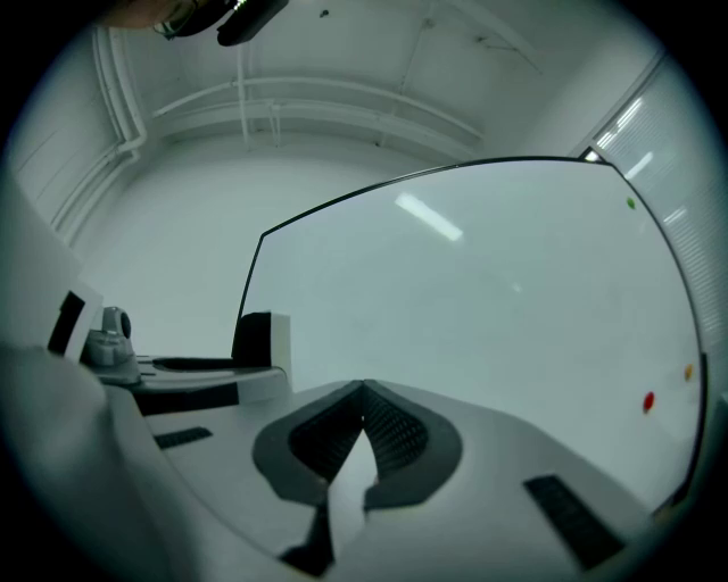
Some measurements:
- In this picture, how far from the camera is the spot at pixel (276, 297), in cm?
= 38.1
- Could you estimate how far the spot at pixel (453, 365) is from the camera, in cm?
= 20.5
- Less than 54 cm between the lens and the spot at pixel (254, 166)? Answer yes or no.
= No
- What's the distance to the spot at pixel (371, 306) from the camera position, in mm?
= 283
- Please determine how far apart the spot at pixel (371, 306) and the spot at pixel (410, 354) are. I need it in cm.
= 9.8
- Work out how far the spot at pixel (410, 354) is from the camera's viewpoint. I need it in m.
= 0.233
